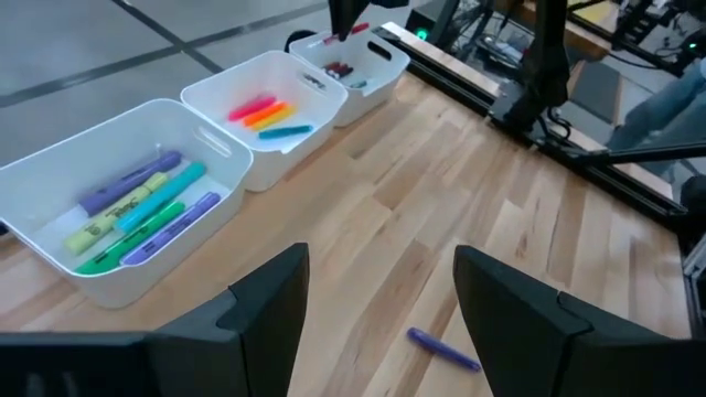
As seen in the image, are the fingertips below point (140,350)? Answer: No.
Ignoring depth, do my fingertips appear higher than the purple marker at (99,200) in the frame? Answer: No.
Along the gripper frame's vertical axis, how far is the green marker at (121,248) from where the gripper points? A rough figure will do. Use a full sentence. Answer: The up/down offset of the green marker at (121,248) from the tool axis, in the tool frame, is 4 in down.
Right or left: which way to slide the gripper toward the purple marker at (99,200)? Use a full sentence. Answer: For alignment with the purple marker at (99,200), the direction of travel is left.
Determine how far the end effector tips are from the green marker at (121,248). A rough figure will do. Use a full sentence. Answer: The separation between the fingertips and the green marker at (121,248) measures 13 in.
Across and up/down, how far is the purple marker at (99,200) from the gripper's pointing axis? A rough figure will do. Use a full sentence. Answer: In the gripper's frame, pointing the fingers straight at the purple marker at (99,200) calls for a shift of 11 in to the left and 3 in down.
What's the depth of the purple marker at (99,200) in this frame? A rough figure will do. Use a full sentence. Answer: From the lens, the purple marker at (99,200) is about 14 in away.
